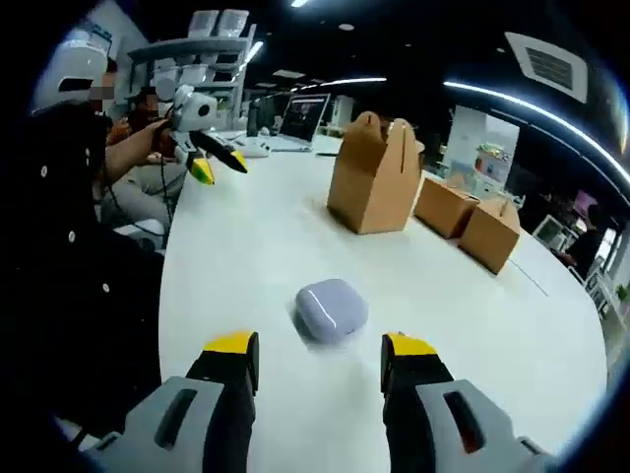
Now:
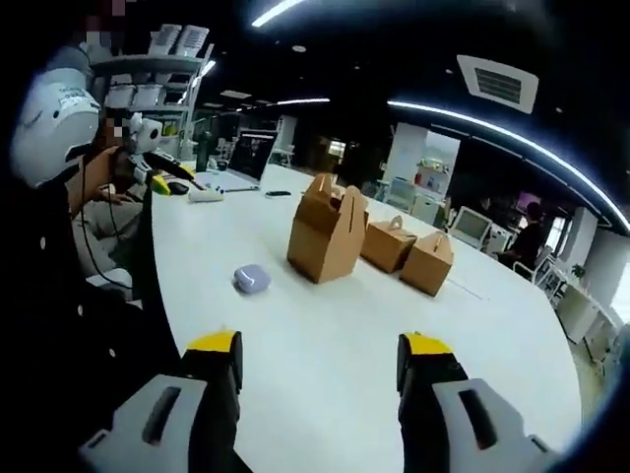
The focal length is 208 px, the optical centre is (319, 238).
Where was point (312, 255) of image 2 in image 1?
[354, 197]
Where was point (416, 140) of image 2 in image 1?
[476, 125]
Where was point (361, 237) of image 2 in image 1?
[415, 186]
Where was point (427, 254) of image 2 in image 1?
[492, 218]
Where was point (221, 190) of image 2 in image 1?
[267, 147]
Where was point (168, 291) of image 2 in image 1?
[180, 227]
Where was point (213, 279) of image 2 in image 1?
[233, 218]
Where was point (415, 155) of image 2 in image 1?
[475, 140]
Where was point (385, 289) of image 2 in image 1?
[439, 253]
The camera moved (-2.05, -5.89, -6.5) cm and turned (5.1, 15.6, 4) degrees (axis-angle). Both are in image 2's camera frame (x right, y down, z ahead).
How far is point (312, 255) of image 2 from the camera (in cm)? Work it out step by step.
In image 1: (354, 197)
Lens distortion: small
Corrected for the turn = (354, 197) rotated by (-5.1, -15.6, -4) degrees = (295, 216)
Parallax in y = 216 - 255 = -39 px
Pixels from centre = 216 - 238 = -22 px
Depth = (focal length × move down - pixels from centre × move ahead) / parallax = (208 × (-5.89) - (-22) × (-6.5)) / (-39) = (-1225.12 - 143) / (-39) = -1368.12 / (-39) = 35.1 cm
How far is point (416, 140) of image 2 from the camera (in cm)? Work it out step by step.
In image 1: (476, 125)
Lens distortion: too large to triangulate
Depth by eye ≈ 436.7 cm
